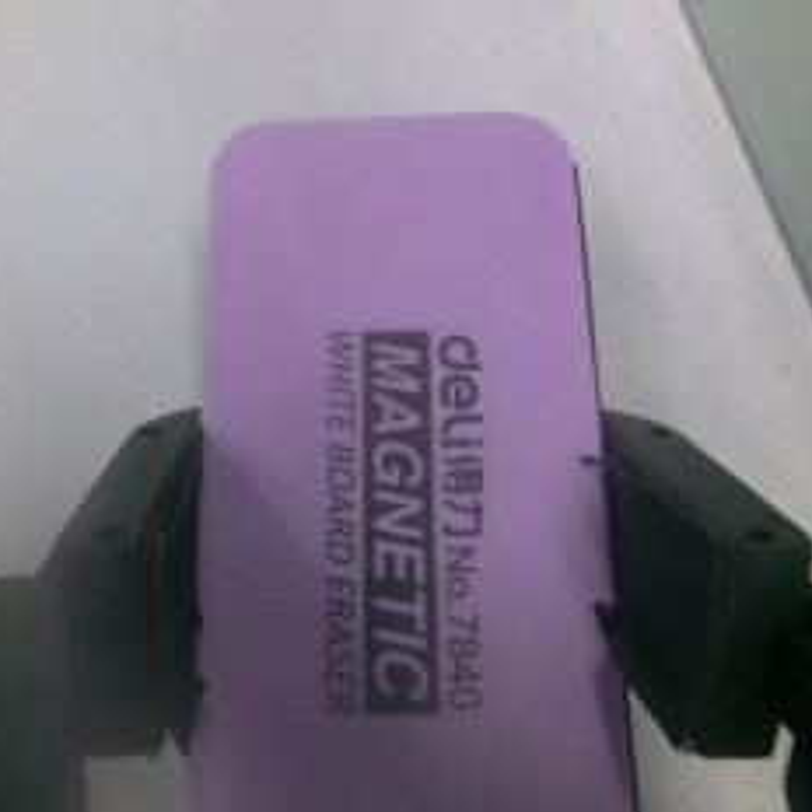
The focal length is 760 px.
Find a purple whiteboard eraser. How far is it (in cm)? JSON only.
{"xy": [414, 712], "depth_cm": 7.5}
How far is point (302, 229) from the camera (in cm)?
8.8
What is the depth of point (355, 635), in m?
0.077
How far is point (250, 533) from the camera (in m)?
0.081
